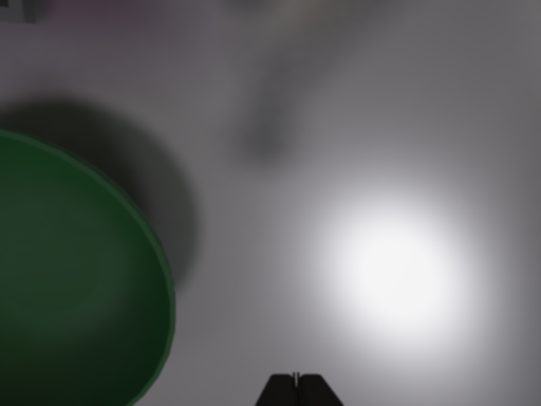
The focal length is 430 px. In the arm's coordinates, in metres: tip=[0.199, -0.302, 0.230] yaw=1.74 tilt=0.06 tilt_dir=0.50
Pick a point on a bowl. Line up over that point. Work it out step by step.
Bowl: pixel (76, 282)
Where the gripper would land: (276, 222)
Gap right in the picture ≈ -0.127 m
Gap up in the picture ≈ -0.039 m
Picture right, in the arm's axes = (cos(yaw), sin(yaw)) = (cos(1.74), sin(1.74)) = (-0.168, 0.986)
Picture up, in the arm's axes = (-sin(yaw), cos(yaw)) = (-0.986, -0.168)
Move = gap right × picture right + gap up × picture up = -0.127 × (-0.168, 0.986) + (-0.039) × (-0.986, -0.168) = (0.060, -0.119) m
Goal = tip + move = (0.199, -0.302) + (0.060, -0.119) = (0.259, -0.421) m
Length of the move = √(0.060² + (-0.119)²) = 0.133 m
Lined up before the move (within 0.02 m)? 0.133 ≥ 0.02, so no
